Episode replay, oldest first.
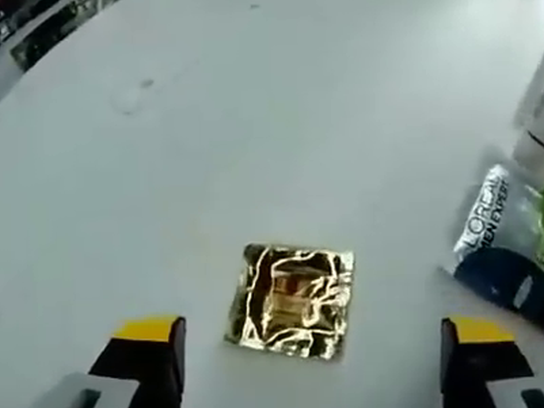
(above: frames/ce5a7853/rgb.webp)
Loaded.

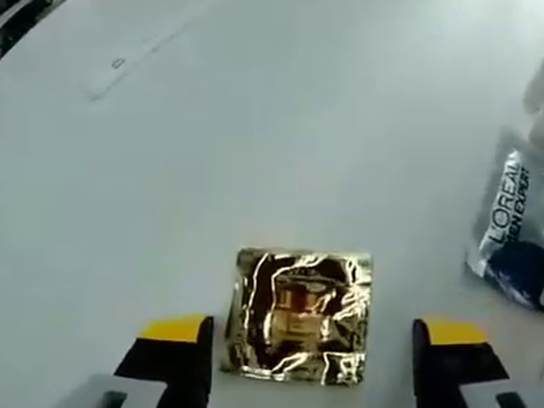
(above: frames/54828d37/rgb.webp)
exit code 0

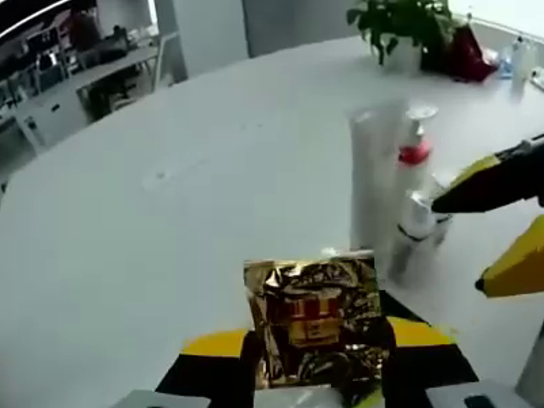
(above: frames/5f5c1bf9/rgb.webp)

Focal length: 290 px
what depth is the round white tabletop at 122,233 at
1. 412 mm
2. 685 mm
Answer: 1
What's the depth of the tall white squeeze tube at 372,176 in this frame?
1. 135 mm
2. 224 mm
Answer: 2
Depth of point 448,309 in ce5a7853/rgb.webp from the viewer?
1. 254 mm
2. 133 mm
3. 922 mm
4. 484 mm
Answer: 2
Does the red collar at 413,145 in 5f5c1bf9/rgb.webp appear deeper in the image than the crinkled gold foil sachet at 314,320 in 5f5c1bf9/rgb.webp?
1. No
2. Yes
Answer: 2
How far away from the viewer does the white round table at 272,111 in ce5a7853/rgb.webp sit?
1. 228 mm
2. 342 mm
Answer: 1
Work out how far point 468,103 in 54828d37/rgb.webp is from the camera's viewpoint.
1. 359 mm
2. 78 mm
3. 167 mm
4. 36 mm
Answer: 3
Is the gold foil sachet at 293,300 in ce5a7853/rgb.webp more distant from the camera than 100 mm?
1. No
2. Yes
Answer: 2
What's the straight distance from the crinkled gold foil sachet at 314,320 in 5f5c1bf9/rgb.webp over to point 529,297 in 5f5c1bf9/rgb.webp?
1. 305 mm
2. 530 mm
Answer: 1
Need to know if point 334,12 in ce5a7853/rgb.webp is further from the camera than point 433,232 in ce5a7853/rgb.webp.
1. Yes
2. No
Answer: 1
